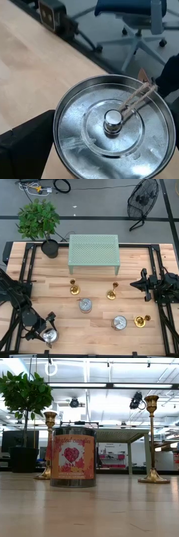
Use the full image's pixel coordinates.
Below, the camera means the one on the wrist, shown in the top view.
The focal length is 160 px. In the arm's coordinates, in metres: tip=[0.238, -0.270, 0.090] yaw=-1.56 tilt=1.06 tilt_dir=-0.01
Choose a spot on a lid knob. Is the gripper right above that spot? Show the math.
Lid knob: pixel (113, 120)
Going straight down, the gripper lands at: (114, 118)
Error right in the image ≈ -0.002 m
Error up in the image ≈ -0.007 m
Image right, in the arm's axes = (cos(yaw), sin(yaw)) = (cos(-1.56), sin(-1.56)) = (0.011, -1.000)
Image up, in the arm's axes = (-sin(yaw), cos(yaw)) = (1.000, 0.011)
Move = error right × image right + error up × image up = -0.002 × (0.011, -1.000) + (-0.007) × (1.000, 0.011) = (-0.007, 0.002) m
Goal = tip + move = (0.238, -0.270) + (-0.007, 0.002) = (0.231, -0.268) m
Distance to move = √((-0.007)² + 0.002²) = 0.007 m
Lined up (within 0.02 m)? 0.007 < 0.02, so yes
